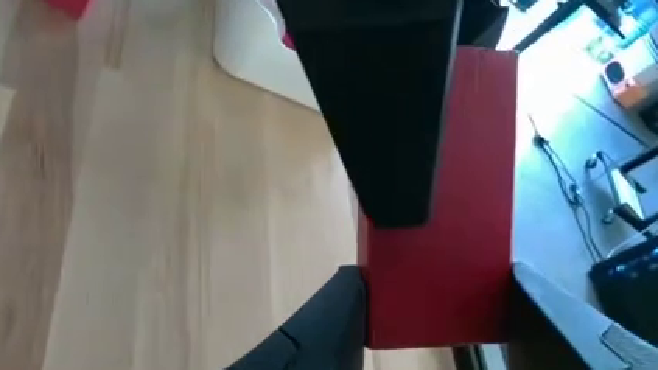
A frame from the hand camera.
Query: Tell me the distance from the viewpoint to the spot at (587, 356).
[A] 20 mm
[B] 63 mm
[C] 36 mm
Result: B
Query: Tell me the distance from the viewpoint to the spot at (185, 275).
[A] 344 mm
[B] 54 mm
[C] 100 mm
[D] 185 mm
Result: A
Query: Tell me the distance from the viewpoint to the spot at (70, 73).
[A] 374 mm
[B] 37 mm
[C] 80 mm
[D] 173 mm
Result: A
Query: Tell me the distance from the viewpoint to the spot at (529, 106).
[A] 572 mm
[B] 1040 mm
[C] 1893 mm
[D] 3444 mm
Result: D
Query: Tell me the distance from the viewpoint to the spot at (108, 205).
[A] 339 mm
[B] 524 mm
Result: A
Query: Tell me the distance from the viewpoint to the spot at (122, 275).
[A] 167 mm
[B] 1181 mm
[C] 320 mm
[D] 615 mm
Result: C
